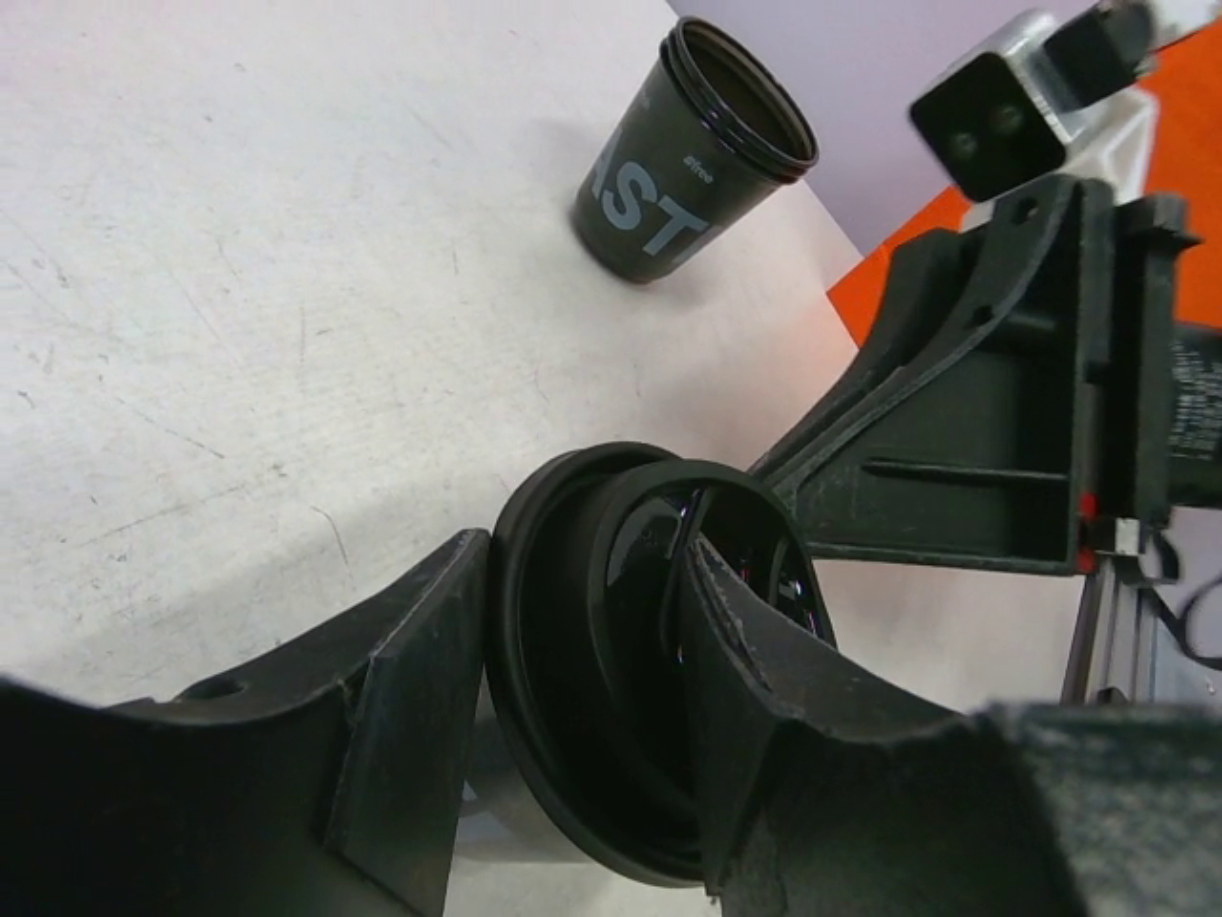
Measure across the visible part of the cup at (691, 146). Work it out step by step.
Physical size: about 12.5 cm
Opposite edges: (589, 249), (766, 72)
Apparent size = sqrt((766 - 589)^2 + (249 - 72)^2) = 250 px
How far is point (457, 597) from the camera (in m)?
0.116
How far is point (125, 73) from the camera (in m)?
0.259
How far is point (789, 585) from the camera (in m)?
0.169
